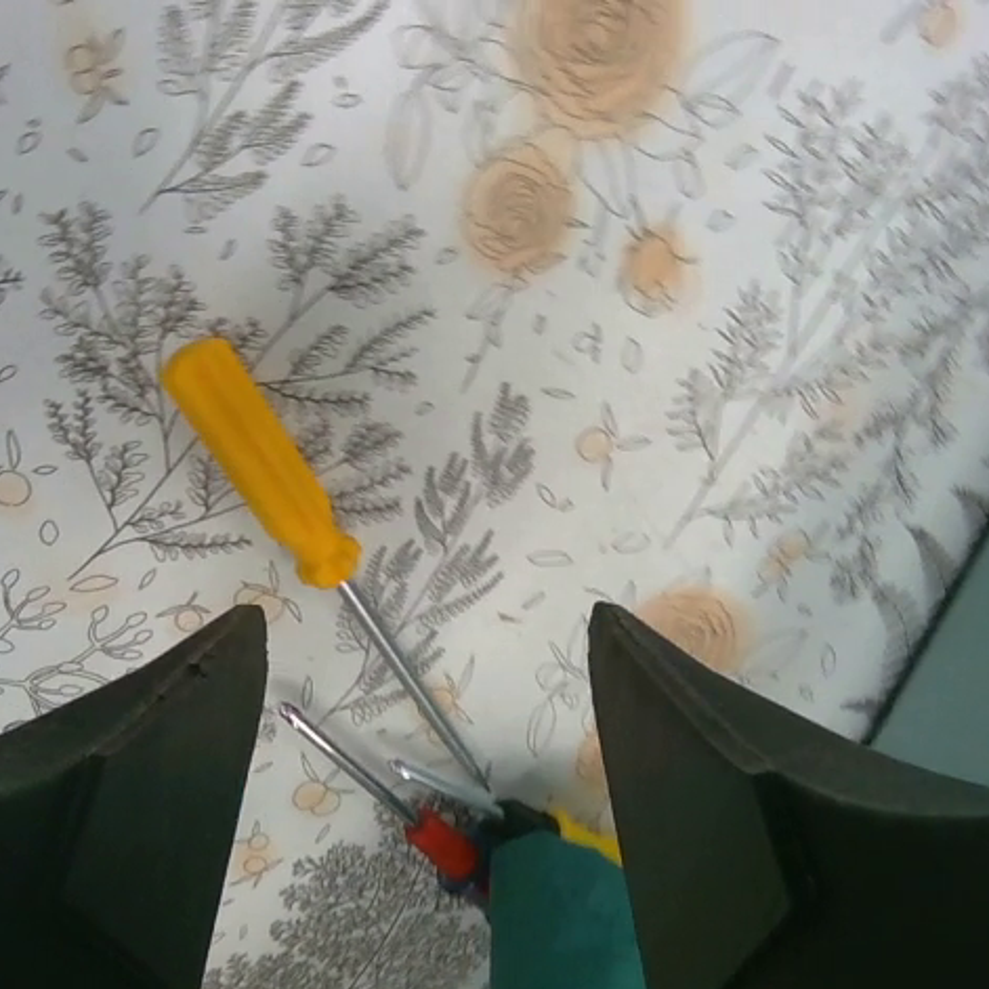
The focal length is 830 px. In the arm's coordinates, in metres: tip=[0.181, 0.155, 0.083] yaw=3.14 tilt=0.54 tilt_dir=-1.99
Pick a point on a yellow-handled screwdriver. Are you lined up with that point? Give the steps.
Yellow-handled screwdriver: pixel (206, 376)
Where the gripper would land: (362, 485)
Error right in the image ≈ -0.036 m
Error up in the image ≈ 0.034 m
Image right, in the arm's axes = (cos(yaw), sin(yaw)) = (cos(3.14), sin(3.14)) = (-1.000, 0.002)
Image up, in the arm's axes = (-sin(yaw), cos(yaw)) = (-0.002, -1.000)
Move = error right * image right + error up * image up = -0.036 * (-1.000, 0.002) + 0.034 * (-0.002, -1.000) = (0.036, -0.034) m
New position = tip + move = (0.181, 0.155) + (0.036, -0.034) = (0.217, 0.121) m
Distance to move = sqrt(0.036^2 + (-0.034)^2) = 0.050 m
Lined up (within 0.02 m)? 0.050 >= 0.02, so no
